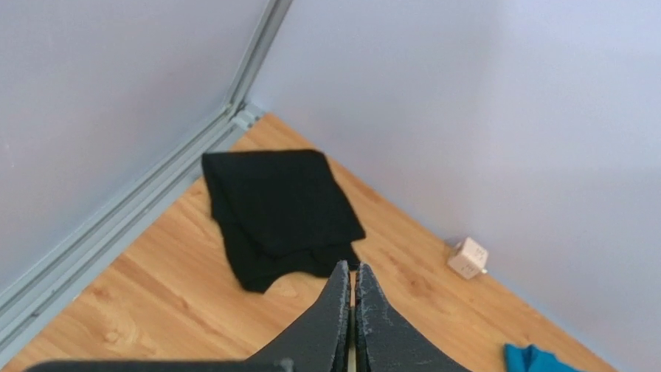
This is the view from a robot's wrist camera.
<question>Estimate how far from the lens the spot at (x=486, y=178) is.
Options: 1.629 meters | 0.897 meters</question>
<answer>0.897 meters</answer>
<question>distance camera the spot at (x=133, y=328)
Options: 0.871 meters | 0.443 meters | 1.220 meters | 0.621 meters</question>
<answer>0.621 meters</answer>
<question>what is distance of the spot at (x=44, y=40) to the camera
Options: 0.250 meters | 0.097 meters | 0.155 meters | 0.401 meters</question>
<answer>0.401 meters</answer>
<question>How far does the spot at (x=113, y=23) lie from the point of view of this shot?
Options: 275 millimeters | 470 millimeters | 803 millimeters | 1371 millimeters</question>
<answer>470 millimeters</answer>
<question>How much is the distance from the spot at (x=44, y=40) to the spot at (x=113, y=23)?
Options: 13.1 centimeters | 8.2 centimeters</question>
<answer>8.2 centimeters</answer>
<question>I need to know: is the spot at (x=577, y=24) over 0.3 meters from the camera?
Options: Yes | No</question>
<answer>Yes</answer>
